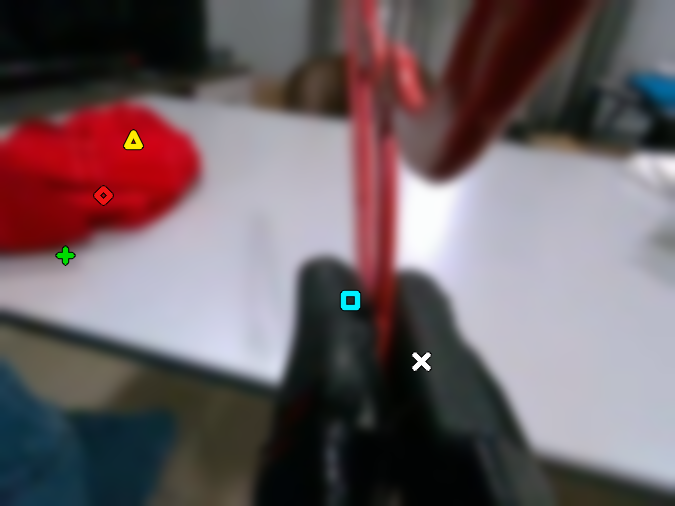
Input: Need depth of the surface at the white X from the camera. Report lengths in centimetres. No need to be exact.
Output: 6
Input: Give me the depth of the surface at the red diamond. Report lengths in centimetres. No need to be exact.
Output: 37
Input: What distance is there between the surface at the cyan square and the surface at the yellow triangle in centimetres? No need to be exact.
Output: 44
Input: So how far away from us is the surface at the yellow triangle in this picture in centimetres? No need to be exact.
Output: 43
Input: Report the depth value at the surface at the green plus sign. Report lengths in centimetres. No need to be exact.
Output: 33
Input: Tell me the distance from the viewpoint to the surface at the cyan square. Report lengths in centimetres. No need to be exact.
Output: 7
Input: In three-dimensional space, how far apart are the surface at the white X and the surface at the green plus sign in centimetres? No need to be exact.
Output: 35
